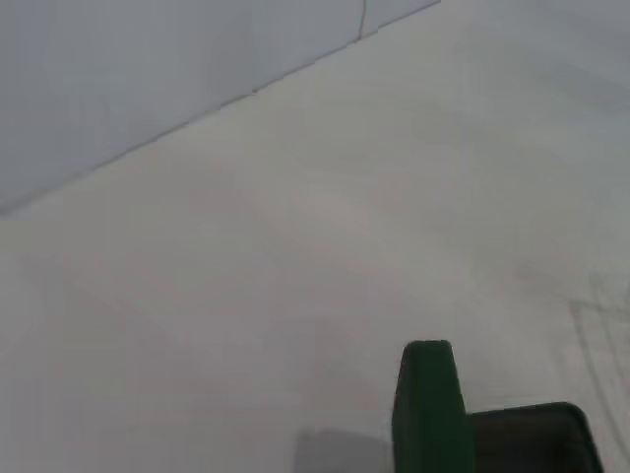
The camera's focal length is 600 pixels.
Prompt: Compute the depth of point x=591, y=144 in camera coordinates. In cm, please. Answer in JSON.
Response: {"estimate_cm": 48.9}

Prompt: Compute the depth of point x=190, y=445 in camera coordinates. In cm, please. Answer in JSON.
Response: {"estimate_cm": 26.5}

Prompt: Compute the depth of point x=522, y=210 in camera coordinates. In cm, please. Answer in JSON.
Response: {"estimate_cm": 41.5}

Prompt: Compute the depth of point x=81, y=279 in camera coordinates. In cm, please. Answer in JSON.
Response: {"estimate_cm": 32.3}

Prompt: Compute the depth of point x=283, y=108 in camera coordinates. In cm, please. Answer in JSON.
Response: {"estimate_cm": 46.6}

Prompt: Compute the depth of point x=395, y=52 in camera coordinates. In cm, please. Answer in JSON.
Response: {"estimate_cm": 55.8}

